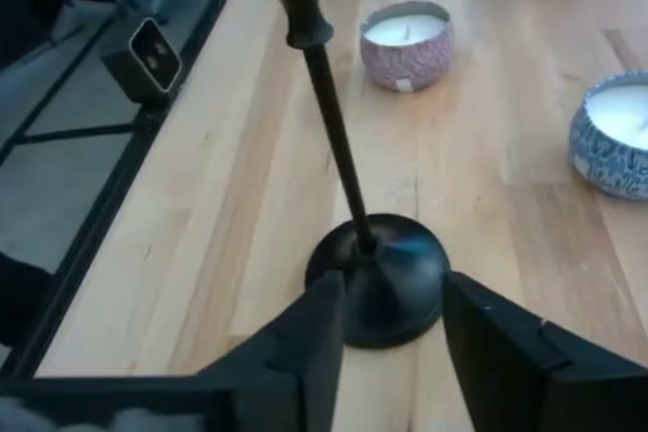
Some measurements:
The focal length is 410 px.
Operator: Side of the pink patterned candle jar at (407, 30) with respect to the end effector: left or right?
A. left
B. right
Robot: B
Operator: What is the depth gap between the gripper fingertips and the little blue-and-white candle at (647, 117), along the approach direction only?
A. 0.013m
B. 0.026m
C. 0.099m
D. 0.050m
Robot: C
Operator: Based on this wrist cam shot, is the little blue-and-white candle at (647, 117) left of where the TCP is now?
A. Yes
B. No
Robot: B
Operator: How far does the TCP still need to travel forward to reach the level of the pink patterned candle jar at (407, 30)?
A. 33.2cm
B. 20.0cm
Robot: B
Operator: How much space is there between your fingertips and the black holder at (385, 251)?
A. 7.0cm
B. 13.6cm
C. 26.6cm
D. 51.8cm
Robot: A
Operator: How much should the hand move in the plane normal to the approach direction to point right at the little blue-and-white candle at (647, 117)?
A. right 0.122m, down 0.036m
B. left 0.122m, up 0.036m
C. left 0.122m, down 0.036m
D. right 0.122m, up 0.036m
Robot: D
